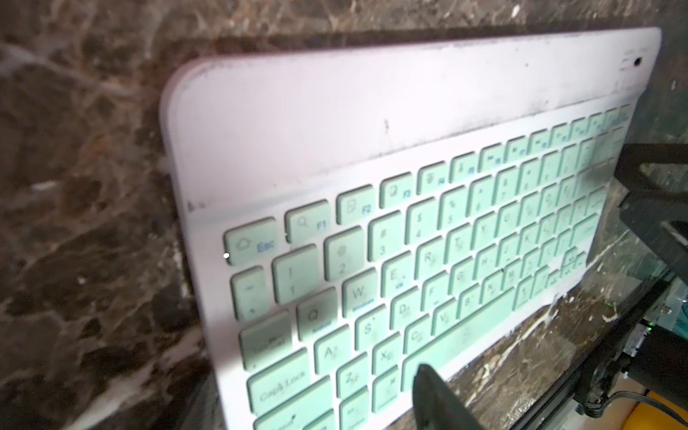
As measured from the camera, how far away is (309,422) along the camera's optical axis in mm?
121

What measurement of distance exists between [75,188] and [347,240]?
69 millimetres

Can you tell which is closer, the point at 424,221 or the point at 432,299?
the point at 424,221

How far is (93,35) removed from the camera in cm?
5.6

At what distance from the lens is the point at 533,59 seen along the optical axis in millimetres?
131

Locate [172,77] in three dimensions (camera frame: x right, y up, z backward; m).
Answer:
(-0.036, 0.027, -0.066)

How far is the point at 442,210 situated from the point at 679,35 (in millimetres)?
230

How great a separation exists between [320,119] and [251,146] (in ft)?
0.064

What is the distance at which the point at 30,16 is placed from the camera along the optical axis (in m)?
0.050

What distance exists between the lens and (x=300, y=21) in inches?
3.07

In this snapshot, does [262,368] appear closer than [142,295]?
No

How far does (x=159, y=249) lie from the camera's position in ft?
0.251

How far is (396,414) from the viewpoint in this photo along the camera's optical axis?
15.8 cm

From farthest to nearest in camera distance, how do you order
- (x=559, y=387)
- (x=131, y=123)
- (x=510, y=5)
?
1. (x=559, y=387)
2. (x=510, y=5)
3. (x=131, y=123)

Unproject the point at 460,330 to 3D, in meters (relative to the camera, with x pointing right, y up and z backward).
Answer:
(0.054, -0.050, -0.166)

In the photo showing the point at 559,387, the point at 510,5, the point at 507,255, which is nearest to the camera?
the point at 510,5

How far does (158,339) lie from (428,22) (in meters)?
0.114

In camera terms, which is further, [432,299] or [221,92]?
[432,299]

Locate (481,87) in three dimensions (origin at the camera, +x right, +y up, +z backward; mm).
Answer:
(47, 41, -118)

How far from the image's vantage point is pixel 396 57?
9.3 centimetres

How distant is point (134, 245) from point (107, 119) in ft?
0.088

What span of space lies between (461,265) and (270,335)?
87 millimetres

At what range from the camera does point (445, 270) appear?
0.462 ft
